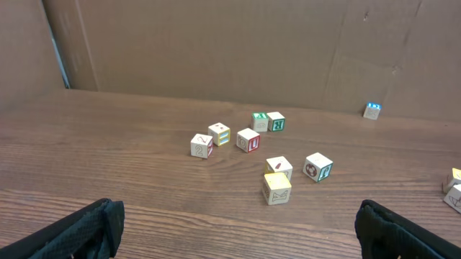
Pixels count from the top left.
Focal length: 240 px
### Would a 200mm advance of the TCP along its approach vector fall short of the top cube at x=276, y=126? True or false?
true

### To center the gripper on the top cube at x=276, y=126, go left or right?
For the top cube at x=276, y=126, it's right.

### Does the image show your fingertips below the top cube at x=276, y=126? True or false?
True.

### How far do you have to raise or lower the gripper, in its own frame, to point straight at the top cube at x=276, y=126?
Go 138mm down.

